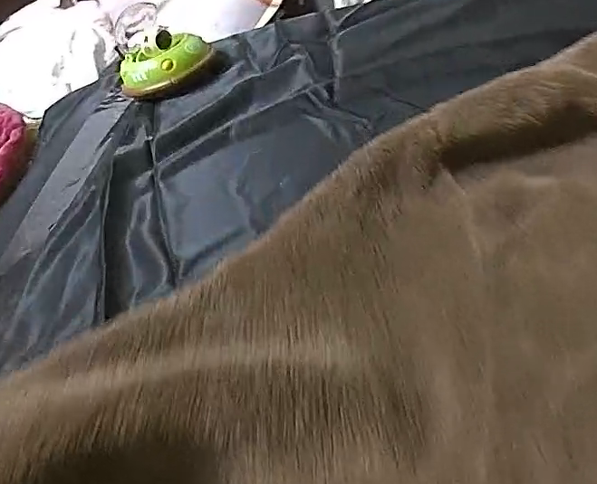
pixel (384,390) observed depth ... 14.4 centimeters
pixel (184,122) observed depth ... 34.0 centimeters
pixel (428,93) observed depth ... 28.6 centimeters
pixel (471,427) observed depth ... 12.9 centimeters
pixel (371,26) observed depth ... 37.4 centimeters
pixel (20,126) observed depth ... 83.0 centimeters
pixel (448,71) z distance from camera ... 29.8 centimeters
